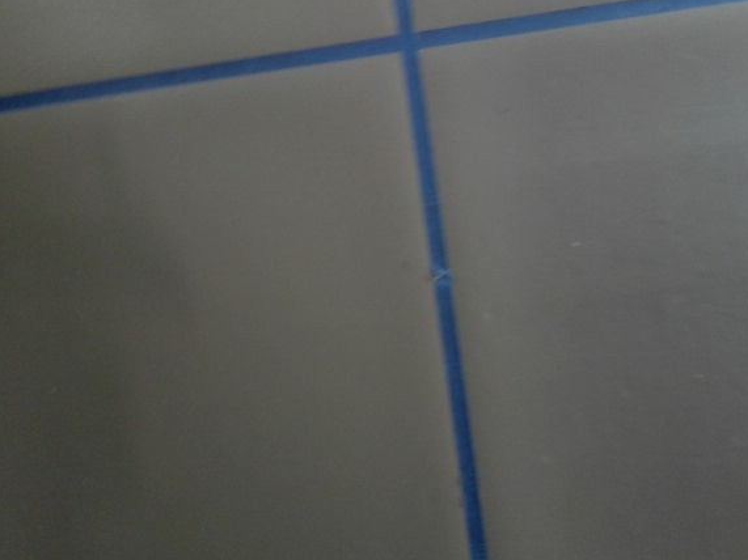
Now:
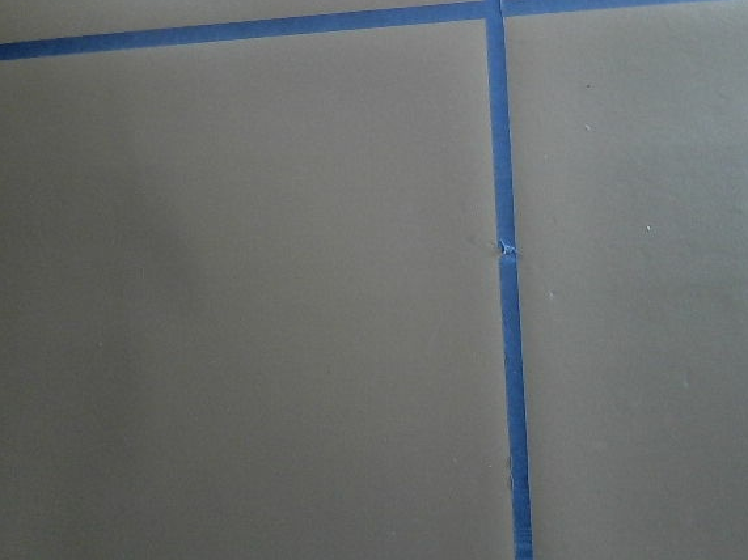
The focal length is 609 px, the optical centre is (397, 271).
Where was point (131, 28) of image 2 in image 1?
[60, 85]
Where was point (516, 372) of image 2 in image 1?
[458, 393]
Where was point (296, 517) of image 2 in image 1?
[255, 552]
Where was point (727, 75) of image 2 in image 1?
[639, 90]
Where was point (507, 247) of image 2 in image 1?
[441, 271]
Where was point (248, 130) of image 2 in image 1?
[180, 176]
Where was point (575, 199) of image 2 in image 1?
[502, 221]
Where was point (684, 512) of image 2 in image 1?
[633, 519]
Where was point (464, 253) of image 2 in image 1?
[399, 281]
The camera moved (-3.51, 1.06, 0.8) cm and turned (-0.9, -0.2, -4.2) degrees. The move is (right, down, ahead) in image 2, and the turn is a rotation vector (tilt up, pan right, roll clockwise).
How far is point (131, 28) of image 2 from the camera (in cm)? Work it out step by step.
Match in image 1: (60, 85)
Lens distortion: small
With the camera's turn undone = (60, 85) rotated by (0.9, 0.2, 4.2) degrees = (76, 51)
Disparity in x = 76 - 131 = -55 px
Pixels from centre = 76 - 397 = -321 px
Depth = (focal length * move right - pixels from centre * move ahead) / disparity = (609 * (-3.51) - (-321) * 0.8) / (-55) = (-2137.59 - (-256.8)) / (-55) = -1880.79 / (-55) = 34.2 cm
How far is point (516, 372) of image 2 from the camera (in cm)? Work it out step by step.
Match in image 1: (458, 393)
Lens distortion: small
With the camera's turn undone = (458, 393) rotated by (0.9, 0.2, 4.2) degrees = (451, 387)
Disparity in x = 451 - 516 = -65 px
Pixels from centre = 451 - 397 = 54 px
Depth = (focal length * move right - pixels from centre * move ahead) / disparity = (609 * (-3.51) - 54 * 0.8) / (-65) = (-2137.59 - 43.2) / (-65) = -2180.79 / (-65) = 33.6 cm
